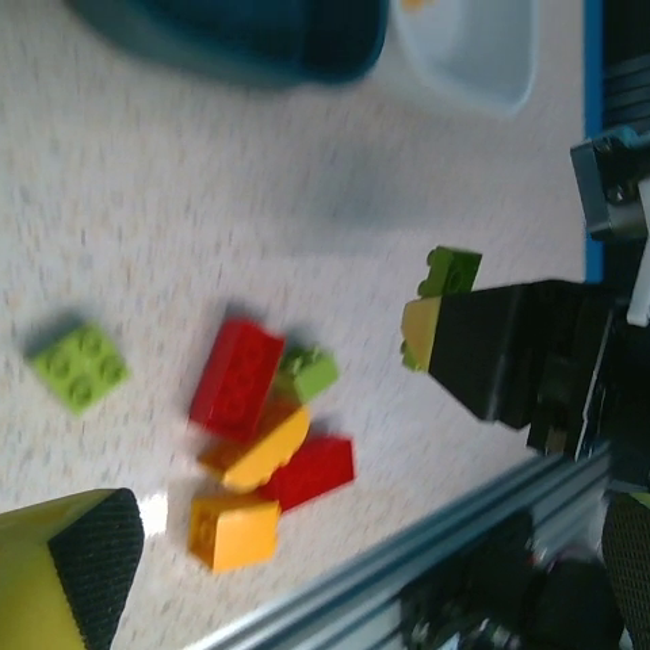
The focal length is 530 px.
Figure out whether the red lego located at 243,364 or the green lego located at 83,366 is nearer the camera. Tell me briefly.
It looks like the green lego is nearer.
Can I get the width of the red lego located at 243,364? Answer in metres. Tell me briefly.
roughly 0.038 meters
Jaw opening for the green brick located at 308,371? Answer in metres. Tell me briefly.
Best guess: 0.033 meters.
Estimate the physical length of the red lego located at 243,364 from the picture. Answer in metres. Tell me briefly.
0.063 meters or so.
